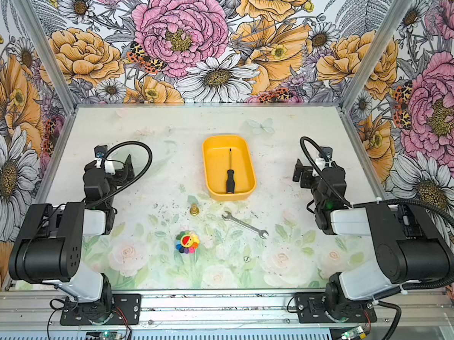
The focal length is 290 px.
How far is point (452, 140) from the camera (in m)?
0.762
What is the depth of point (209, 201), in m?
0.955
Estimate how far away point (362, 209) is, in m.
0.598
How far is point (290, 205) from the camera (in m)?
0.960
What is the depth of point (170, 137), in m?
1.140
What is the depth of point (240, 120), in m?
1.202
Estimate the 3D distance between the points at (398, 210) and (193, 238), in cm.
53.5
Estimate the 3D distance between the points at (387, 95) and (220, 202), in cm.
70.1
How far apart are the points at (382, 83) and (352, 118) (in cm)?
23.7
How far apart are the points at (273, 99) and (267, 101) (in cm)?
2.7
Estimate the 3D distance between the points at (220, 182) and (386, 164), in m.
0.592
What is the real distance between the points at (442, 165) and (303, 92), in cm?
56.3
